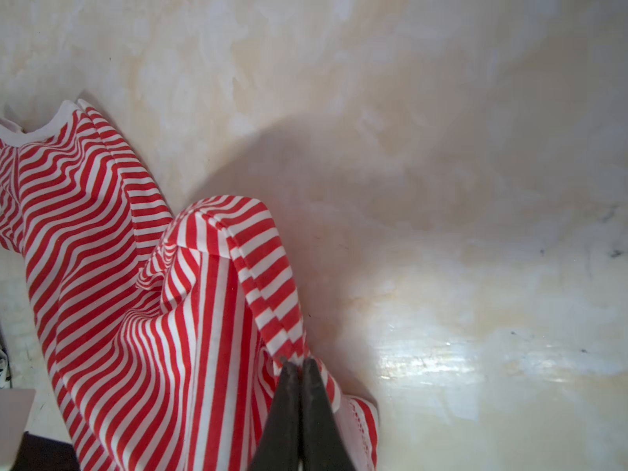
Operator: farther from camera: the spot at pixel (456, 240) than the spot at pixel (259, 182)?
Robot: No
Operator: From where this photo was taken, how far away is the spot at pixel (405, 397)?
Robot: About 151 millimeters
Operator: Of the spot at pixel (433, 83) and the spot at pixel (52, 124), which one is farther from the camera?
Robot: The spot at pixel (52, 124)
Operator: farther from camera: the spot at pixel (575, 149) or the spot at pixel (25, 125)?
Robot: The spot at pixel (25, 125)
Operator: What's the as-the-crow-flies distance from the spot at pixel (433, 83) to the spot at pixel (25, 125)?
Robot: About 388 millimeters
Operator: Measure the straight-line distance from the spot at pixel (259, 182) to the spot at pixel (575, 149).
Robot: About 152 millimeters
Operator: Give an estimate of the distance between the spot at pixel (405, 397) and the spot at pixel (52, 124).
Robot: About 352 millimeters
